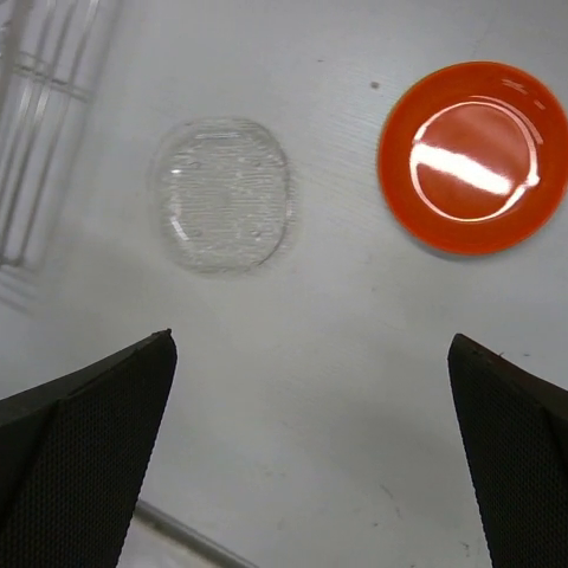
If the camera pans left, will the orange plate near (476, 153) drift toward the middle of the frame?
no
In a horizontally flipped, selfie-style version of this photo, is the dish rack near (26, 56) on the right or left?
right
